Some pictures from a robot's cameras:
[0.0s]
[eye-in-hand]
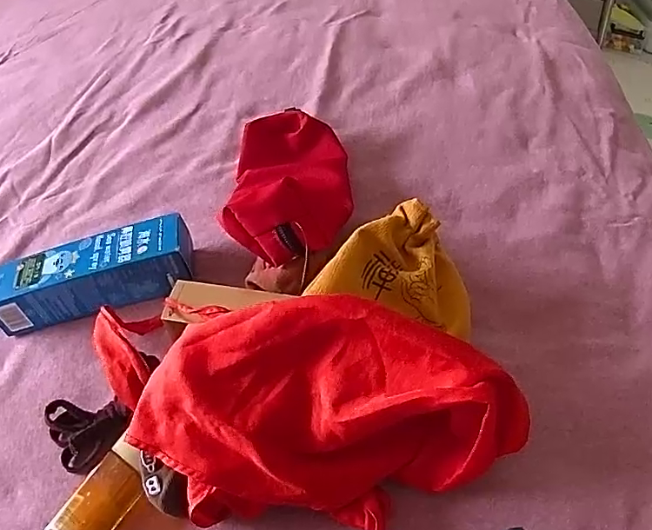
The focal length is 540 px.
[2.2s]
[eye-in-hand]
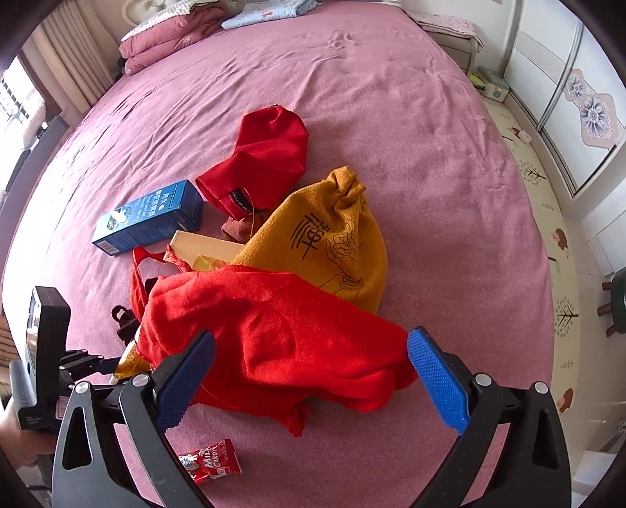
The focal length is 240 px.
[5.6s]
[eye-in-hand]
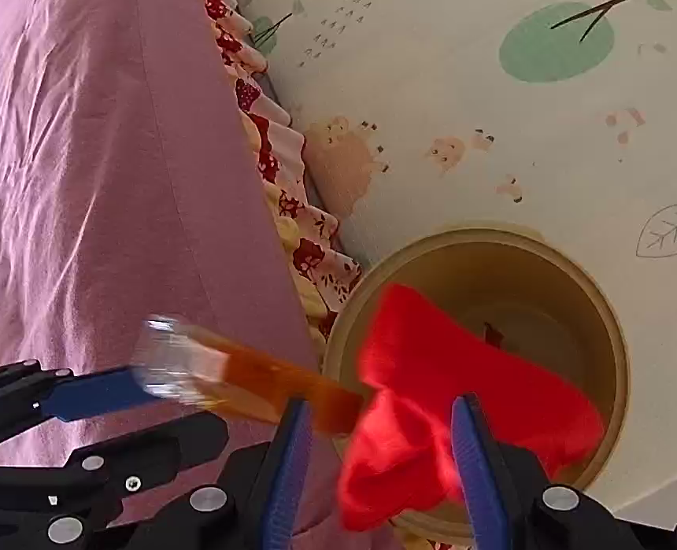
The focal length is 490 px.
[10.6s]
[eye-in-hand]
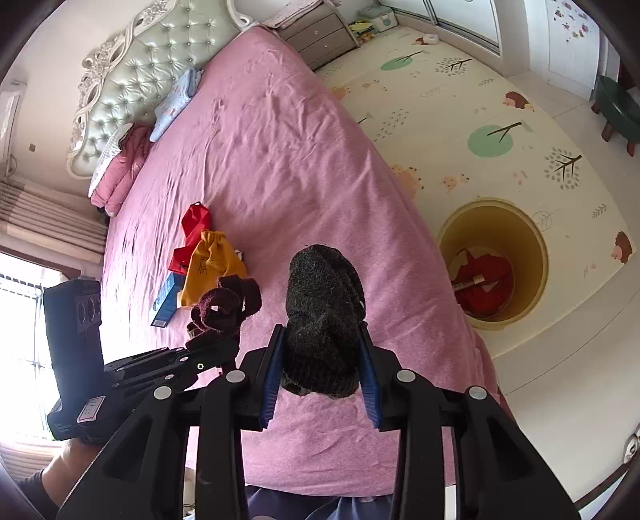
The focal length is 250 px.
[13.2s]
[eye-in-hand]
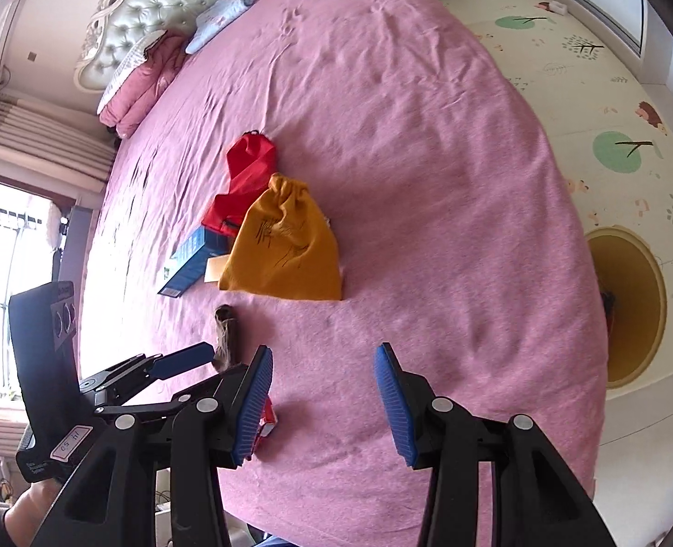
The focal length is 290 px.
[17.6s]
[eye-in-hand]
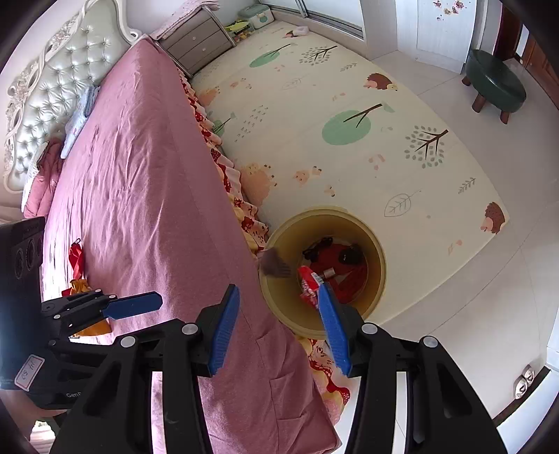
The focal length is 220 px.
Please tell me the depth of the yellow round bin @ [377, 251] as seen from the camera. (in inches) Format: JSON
{"result_in": 16.4}
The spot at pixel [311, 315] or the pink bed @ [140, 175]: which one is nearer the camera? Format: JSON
{"result": "pink bed @ [140, 175]"}
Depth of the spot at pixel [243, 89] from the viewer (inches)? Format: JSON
{"result_in": 38.5}
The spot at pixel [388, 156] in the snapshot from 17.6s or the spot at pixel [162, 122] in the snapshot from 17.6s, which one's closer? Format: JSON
{"result": "spot at pixel [162, 122] in the snapshot from 17.6s"}
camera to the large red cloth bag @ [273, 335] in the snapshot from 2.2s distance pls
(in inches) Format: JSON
{"result_in": 5.2}
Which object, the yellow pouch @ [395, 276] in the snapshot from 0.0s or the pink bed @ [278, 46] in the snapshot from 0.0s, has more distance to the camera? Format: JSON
{"result": "pink bed"}
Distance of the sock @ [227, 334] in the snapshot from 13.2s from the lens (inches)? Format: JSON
{"result_in": 13.5}
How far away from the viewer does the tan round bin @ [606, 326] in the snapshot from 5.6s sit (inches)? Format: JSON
{"result_in": 14.2}
